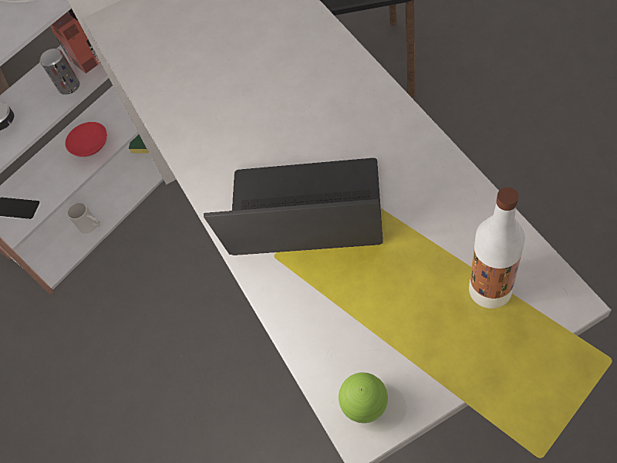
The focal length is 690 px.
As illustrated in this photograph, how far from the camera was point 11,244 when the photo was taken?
2061 mm

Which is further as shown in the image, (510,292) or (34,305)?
(34,305)

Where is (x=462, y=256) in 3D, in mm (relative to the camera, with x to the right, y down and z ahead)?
(289, 47, 1300)

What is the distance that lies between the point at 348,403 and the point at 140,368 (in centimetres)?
113.4

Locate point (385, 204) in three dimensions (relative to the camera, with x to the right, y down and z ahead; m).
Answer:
(0.153, -0.053, 1.383)

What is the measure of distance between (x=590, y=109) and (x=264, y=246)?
153.5 centimetres

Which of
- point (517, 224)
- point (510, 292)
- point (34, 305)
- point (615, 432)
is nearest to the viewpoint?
point (517, 224)

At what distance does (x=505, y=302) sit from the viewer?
48.45 inches

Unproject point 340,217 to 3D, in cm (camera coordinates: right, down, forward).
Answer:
(5.6, -2.5, 120.8)

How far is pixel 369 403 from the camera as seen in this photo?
43.58 inches

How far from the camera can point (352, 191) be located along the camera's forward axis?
4.580 ft

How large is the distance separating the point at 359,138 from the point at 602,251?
101.2 cm

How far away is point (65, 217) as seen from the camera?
2.414 m

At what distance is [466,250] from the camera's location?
1305 millimetres

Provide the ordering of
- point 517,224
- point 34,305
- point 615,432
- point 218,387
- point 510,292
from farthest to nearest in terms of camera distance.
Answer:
point 34,305, point 218,387, point 615,432, point 510,292, point 517,224

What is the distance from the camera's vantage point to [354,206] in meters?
1.168

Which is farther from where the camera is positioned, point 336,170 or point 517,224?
point 336,170

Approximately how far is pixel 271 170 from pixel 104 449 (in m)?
1.040

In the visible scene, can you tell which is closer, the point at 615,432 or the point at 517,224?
the point at 517,224

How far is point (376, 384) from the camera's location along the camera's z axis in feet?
3.686

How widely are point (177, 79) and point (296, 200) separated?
483 mm

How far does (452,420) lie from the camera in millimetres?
1879

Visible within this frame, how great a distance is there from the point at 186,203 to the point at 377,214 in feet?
4.280
